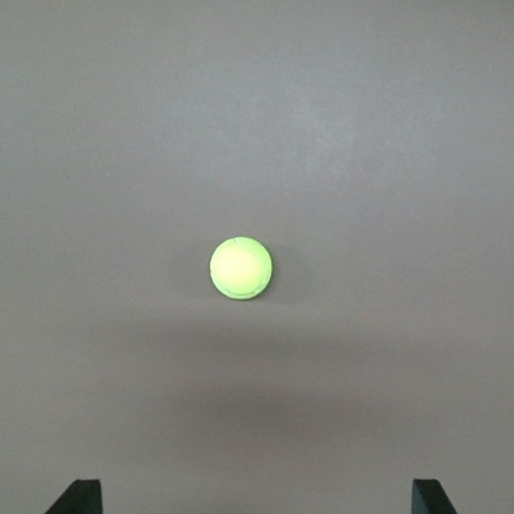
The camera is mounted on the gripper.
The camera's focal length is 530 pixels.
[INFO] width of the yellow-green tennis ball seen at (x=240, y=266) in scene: 6 cm
